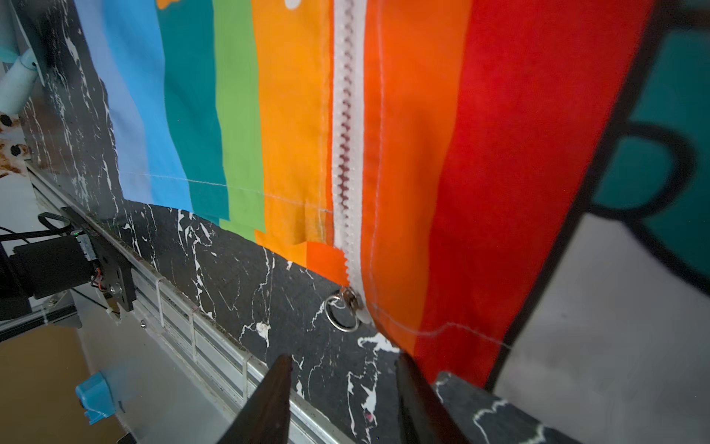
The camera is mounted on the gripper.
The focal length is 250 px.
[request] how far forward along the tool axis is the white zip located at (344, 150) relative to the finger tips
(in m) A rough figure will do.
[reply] The white zip located at (344, 150): 0.04 m.
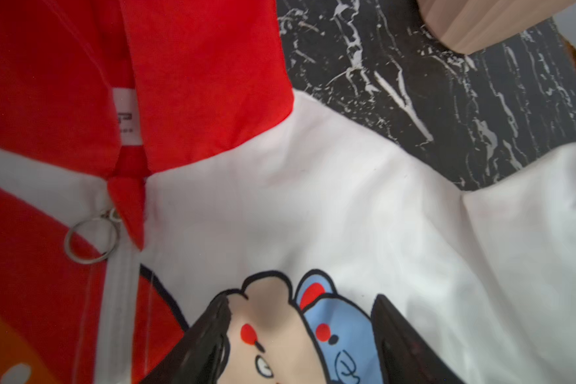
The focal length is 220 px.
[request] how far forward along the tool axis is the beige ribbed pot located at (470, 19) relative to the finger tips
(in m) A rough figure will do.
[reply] The beige ribbed pot located at (470, 19): 0.17 m.
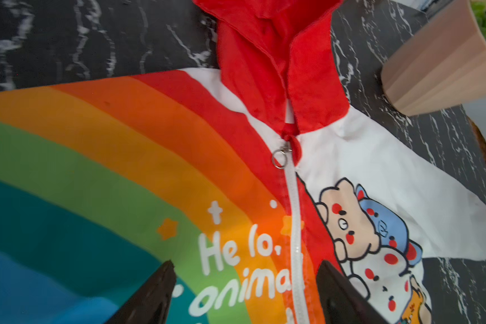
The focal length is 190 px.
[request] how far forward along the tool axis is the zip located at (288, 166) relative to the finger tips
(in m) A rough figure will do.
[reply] The zip located at (288, 166): 0.13 m.
